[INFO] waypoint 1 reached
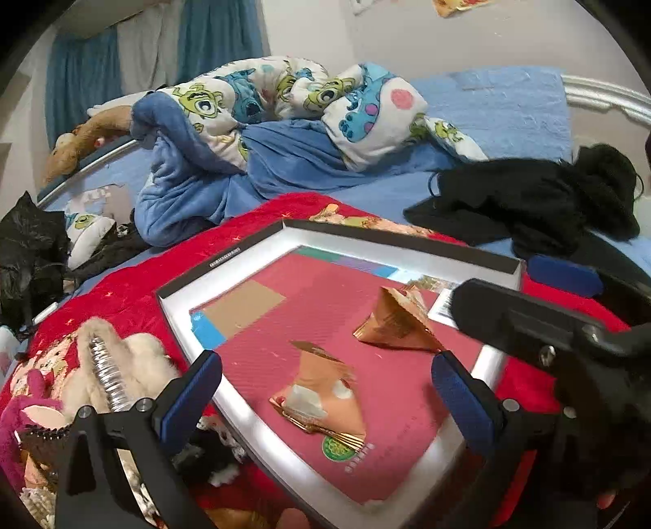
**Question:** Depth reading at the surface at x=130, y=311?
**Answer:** 30.9 cm

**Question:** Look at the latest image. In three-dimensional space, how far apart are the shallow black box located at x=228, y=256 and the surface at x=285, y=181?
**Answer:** 46.1 cm

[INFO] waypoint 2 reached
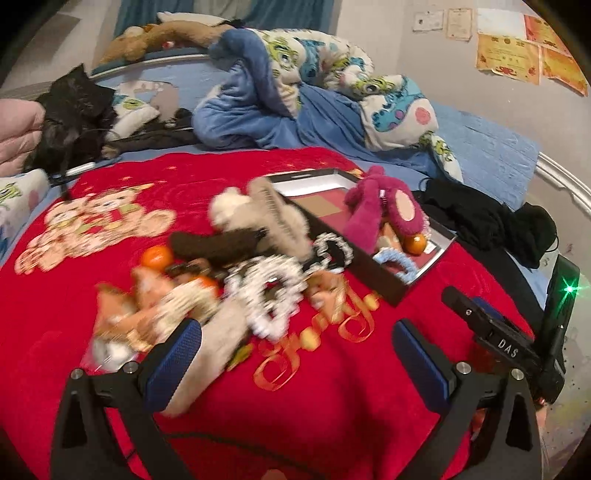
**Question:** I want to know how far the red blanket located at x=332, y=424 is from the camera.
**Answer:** 13.6 cm

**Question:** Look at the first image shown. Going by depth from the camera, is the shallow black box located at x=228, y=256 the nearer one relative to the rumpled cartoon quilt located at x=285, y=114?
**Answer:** yes

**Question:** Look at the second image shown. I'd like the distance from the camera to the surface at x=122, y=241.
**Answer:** 26.5 cm

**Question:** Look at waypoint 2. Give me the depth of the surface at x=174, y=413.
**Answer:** 11.1 cm

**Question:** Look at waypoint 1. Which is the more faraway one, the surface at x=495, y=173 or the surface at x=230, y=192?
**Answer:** the surface at x=230, y=192

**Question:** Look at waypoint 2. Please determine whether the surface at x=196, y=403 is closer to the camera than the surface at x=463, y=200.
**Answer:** yes

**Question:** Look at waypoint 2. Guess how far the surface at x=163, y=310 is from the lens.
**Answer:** 13.8 cm

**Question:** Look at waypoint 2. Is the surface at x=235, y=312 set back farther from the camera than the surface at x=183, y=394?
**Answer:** yes

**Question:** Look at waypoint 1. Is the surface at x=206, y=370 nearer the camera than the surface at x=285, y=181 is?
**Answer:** yes

